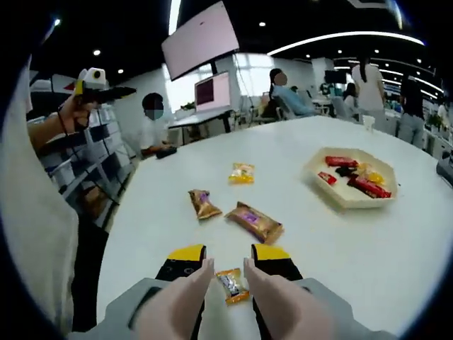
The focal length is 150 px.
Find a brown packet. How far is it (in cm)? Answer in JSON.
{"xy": [266, 229], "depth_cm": 17.6}
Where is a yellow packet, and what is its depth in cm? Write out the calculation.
Pixel: (243, 173)
Edge pixels: (231, 173), (253, 173)
Apparent span = 253 - 231 = 22 px
True span ≈ 4.7 cm
Distance from the camera = focal length * true span / apparent span = 150 * 4.7 / 22 = 32.0 cm
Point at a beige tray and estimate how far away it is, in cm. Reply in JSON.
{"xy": [350, 200], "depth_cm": 15.7}
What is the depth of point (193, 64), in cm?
69.1
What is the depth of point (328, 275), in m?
0.108
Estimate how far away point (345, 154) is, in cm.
28.1
